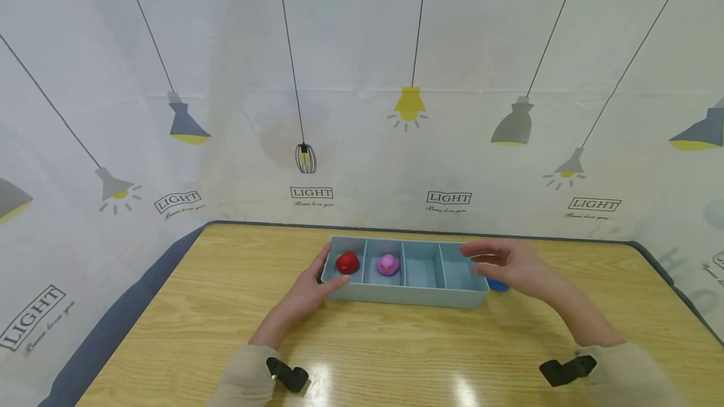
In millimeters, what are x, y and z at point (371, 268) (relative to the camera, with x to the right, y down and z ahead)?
(21, 150, 591)

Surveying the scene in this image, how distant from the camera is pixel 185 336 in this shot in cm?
48.5

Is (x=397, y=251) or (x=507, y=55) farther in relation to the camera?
(x=397, y=251)

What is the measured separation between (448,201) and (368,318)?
1.001 feet

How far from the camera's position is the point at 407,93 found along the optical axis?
0.464 metres

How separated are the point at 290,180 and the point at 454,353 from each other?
459 millimetres

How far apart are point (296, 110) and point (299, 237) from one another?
1.032 feet

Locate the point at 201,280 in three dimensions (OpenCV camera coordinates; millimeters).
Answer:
(-322, 172, 574)

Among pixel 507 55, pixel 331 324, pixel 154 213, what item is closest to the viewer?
pixel 507 55

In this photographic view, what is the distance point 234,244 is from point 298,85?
1.337 ft

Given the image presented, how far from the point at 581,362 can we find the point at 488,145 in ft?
1.231

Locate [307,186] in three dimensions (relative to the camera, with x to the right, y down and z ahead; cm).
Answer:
(-11.5, -4.1, 60.4)

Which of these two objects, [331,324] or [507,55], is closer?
[507,55]

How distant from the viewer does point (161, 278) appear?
0.574m

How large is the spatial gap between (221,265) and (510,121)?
642mm

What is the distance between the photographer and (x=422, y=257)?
0.598 meters

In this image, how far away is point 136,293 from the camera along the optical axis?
54.4 cm

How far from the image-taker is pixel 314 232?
668mm

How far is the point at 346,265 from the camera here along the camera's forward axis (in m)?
0.556

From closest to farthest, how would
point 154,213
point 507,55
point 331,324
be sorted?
1. point 507,55
2. point 331,324
3. point 154,213

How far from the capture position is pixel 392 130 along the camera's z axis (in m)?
0.507

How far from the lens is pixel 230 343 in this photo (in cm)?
47.5

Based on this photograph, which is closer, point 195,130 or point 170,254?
point 195,130
